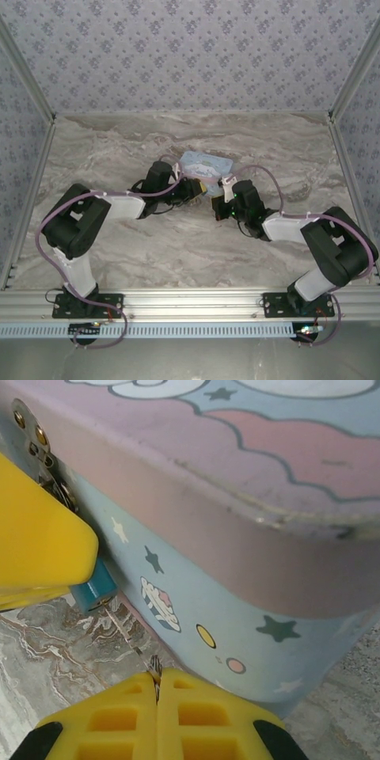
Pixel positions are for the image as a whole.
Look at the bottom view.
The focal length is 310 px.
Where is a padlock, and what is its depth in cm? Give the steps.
Position in the image: (92, 594)
Endpoints: (74, 596), (110, 575)
Size in pixels = sqrt((110 - 74)**2 + (596 - 575)**2) = 42 px
True size ~ 1.2 cm
Depth = focal length * true size / size in pixels = 310 * 1.2 / 42 = 8.9 cm
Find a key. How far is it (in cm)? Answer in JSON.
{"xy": [138, 650], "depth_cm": 15.3}
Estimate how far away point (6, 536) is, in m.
0.065
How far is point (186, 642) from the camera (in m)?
0.086
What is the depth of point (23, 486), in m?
0.068
